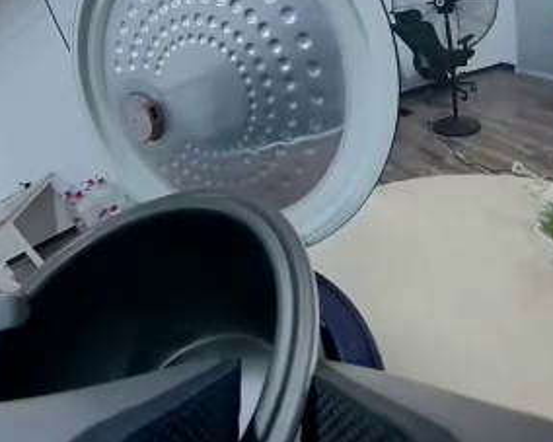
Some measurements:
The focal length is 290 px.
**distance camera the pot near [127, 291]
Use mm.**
I'd say 187 millimeters.

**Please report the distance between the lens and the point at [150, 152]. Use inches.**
Roughly 9.8 inches.

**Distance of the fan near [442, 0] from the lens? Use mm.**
1661 millimeters from the camera.

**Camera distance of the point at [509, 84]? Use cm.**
Looks like 264.7 centimeters.

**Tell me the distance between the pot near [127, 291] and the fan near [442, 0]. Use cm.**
Approximately 256.9 centimeters.

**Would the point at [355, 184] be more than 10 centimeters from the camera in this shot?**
Yes.

